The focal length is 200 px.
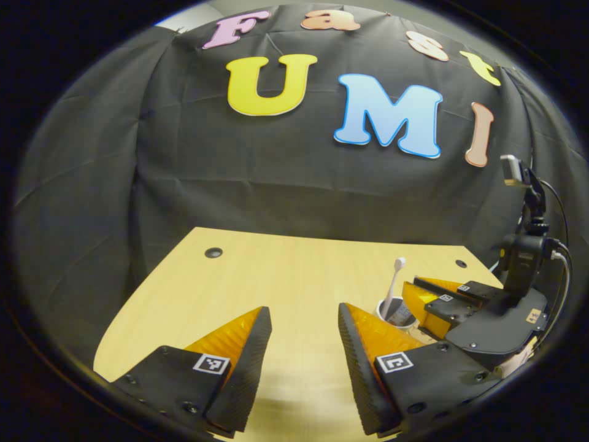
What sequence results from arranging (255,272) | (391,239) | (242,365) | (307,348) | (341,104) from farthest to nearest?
(391,239) → (341,104) → (255,272) → (307,348) → (242,365)

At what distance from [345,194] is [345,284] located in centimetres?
37.6

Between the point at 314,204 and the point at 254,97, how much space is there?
0.535m

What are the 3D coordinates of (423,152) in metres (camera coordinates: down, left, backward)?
(-0.296, -0.481, -0.571)

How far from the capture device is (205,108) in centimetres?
61.7

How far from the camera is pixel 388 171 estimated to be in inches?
24.72

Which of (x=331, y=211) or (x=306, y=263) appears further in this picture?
(x=331, y=211)

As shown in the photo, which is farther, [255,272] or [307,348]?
[255,272]

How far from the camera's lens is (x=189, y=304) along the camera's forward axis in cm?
35.0

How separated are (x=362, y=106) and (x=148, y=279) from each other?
3.039 feet

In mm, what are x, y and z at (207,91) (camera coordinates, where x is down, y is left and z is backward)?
(-621, 382, -586)

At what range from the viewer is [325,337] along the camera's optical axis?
0.992 ft

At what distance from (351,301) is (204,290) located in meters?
0.346

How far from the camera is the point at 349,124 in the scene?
23.27 inches

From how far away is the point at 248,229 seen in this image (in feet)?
2.588

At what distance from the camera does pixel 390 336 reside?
8.5 cm

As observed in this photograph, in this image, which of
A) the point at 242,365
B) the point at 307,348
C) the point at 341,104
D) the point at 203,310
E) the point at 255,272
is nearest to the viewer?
the point at 242,365

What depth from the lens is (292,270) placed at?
499 millimetres

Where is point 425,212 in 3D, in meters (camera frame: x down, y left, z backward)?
(-0.040, -0.526, -0.655)

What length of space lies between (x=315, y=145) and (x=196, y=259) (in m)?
0.575

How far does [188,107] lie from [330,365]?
1069 mm

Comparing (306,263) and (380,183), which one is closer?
(306,263)

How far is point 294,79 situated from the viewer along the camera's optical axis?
550 mm
